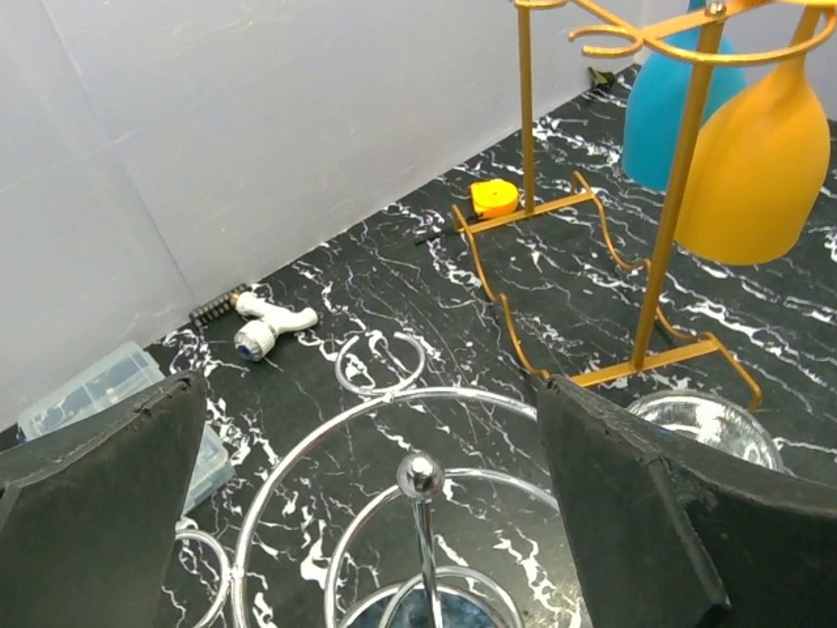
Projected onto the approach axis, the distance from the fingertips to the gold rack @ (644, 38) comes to 19.4 cm.
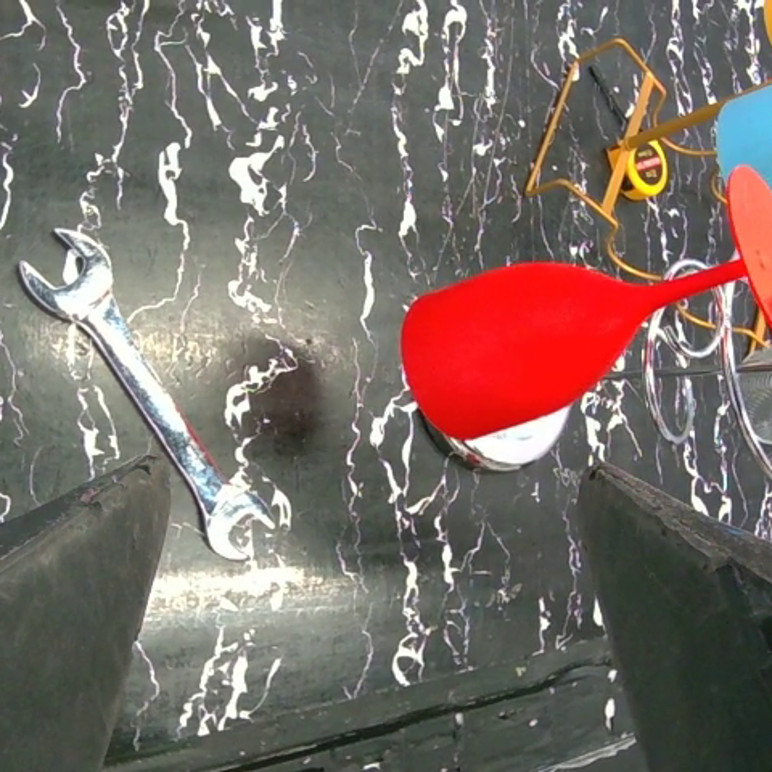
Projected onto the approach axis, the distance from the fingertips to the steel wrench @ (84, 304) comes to 21.4 cm.
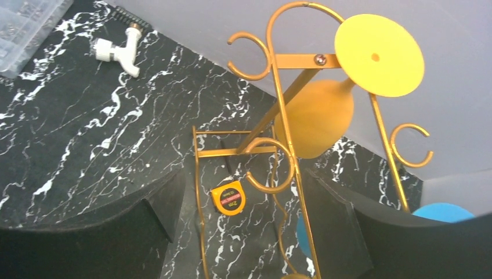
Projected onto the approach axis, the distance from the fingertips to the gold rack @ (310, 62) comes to 8.1 cm.
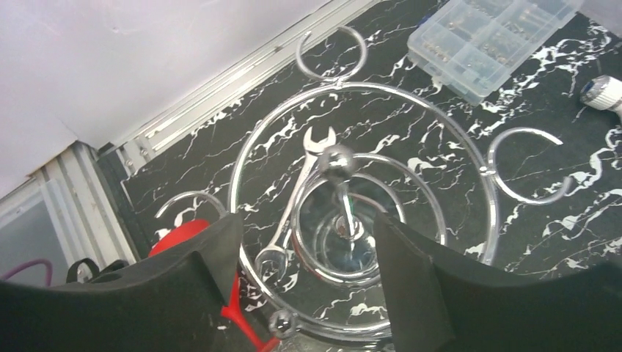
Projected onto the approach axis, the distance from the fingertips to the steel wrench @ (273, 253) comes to 10.9 cm.
